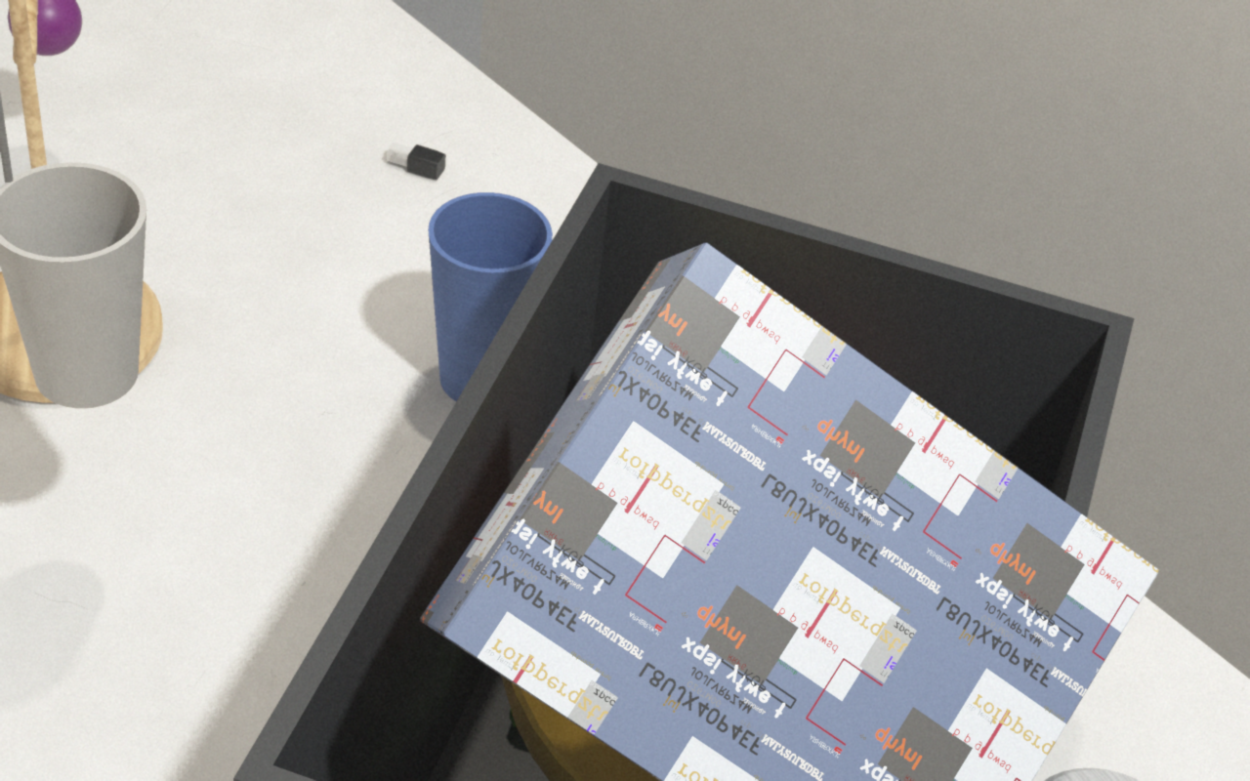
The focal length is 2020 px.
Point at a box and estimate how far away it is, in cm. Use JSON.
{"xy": [783, 560], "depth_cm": 70.0}
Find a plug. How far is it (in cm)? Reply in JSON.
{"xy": [418, 159], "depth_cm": 128.3}
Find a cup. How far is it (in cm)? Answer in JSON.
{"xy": [474, 289], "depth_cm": 107.5}
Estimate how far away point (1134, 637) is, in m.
1.074
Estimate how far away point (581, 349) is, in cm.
100.8
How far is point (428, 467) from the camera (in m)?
0.812
